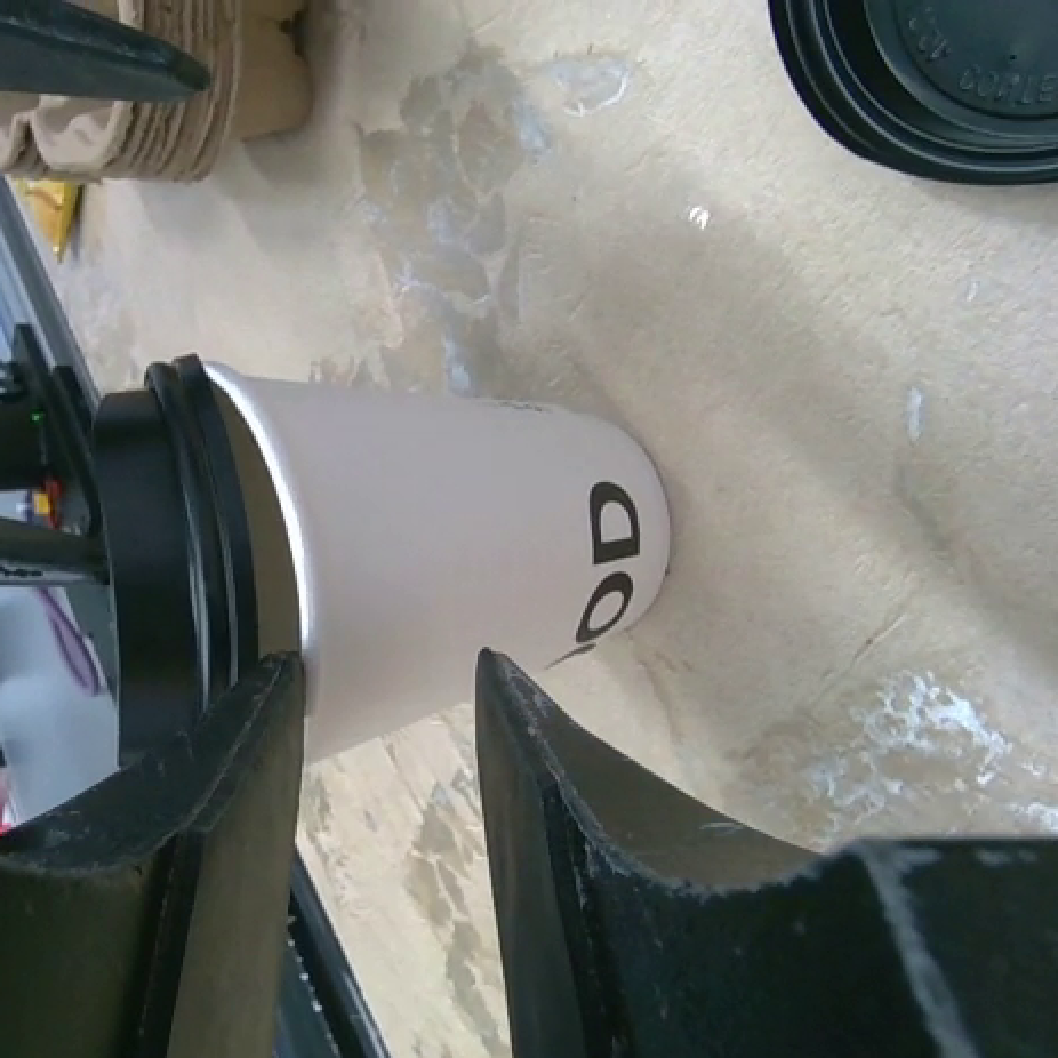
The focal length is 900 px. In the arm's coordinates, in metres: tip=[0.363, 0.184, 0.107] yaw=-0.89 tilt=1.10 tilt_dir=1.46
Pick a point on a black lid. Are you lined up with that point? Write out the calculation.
Black lid: pixel (947, 90)
Going straight down, the gripper lands at: (391, 670)
Error right in the image ≈ 0.039 m
Error up in the image ≈ 0.097 m
Image right, in the arm's axes = (cos(yaw), sin(yaw)) = (cos(-0.89), sin(-0.89)) = (0.629, -0.777)
Image up, in the arm's axes = (-sin(yaw), cos(yaw)) = (0.777, 0.629)
Move = error right * image right + error up * image up = 0.039 * (0.629, -0.777) + 0.097 * (0.777, 0.629) = (0.100, 0.031) m
Goal = tip + move = (0.363, 0.184) + (0.100, 0.031) = (0.463, 0.215) m
Length of the move = sqrt(0.100^2 + 0.031^2) = 0.105 m
Lined up (within 0.02 m)? 0.105 >= 0.02, so no
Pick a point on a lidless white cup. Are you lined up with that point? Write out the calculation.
Lidless white cup: pixel (455, 526)
Going straight down, the gripper lands at: (391, 670)
Error right in the image ≈ -0.008 m (as if seen from straight overhead; perspective puts the point's pixel right of the landing spot)
Error up in the image ≈ 0.022 m
Image right, in the arm's axes = (cos(yaw), sin(yaw)) = (cos(-0.89), sin(-0.89)) = (0.629, -0.777)
Image up, in the arm's axes = (-sin(yaw), cos(yaw)) = (0.777, 0.629)
Move = error right * image right + error up * image up = -0.008 * (0.629, -0.777) + 0.022 * (0.777, 0.629) = (0.012, 0.020) m
Goal = tip + move = (0.363, 0.184) + (0.012, 0.020) = (0.375, 0.204) m
Length of the move = sqrt(0.012^2 + 0.020^2) = 0.023 m
Lined up (within 0.02 m)? 0.023 >= 0.02, so no
